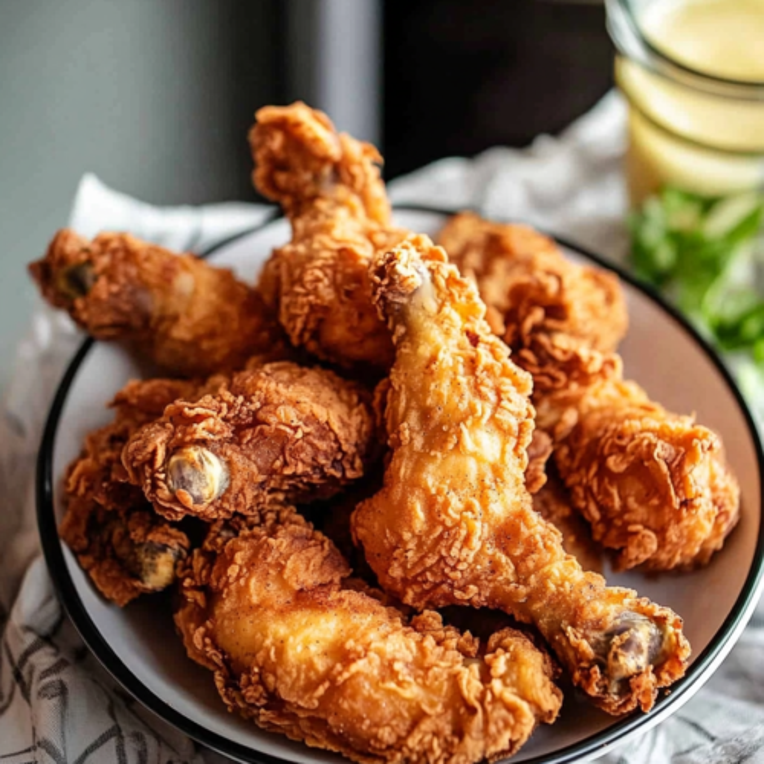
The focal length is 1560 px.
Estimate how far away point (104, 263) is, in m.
0.472
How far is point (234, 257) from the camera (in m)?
0.516
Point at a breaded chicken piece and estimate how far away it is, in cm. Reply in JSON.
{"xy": [486, 494], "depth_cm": 40.5}
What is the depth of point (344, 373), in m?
0.455
